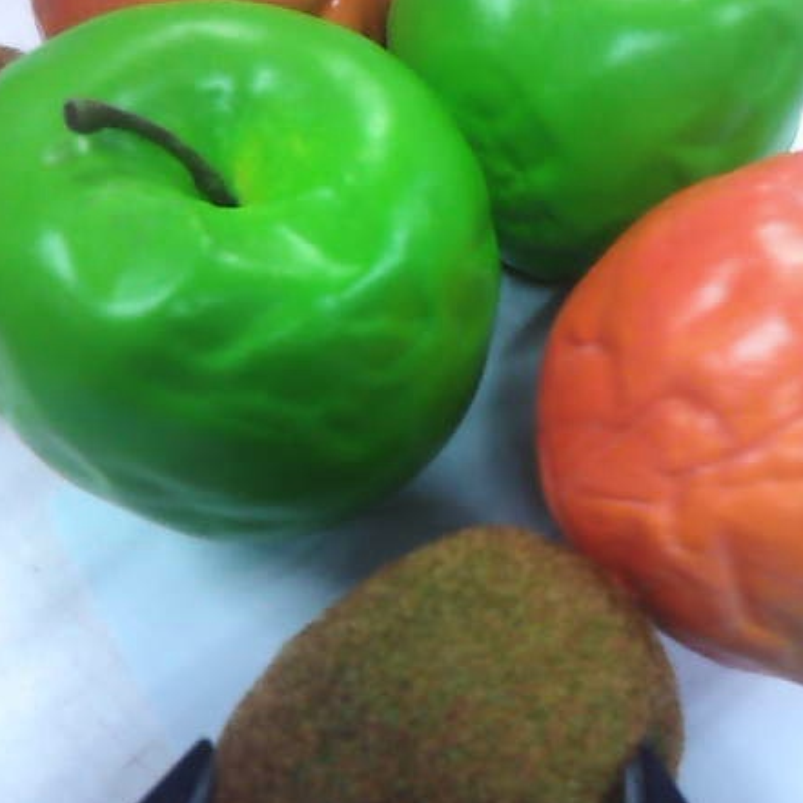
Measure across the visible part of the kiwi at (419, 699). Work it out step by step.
Actual span ≈ 5.1 cm
Edges: (244, 699), (676, 699)
Apparent span = 676 - 244 = 432 px
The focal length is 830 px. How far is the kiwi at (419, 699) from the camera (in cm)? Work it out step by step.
Distance from the camera = focal length * actual span / apparent span = 830 * 5.1 / 432 = 9.8 cm
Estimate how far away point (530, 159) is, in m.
0.138
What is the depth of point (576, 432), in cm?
10.7
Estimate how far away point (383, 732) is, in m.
0.090
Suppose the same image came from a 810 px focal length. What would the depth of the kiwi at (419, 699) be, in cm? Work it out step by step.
Distance from the camera = focal length * actual span / apparent span = 810 * 5.1 / 432 = 9.6 cm
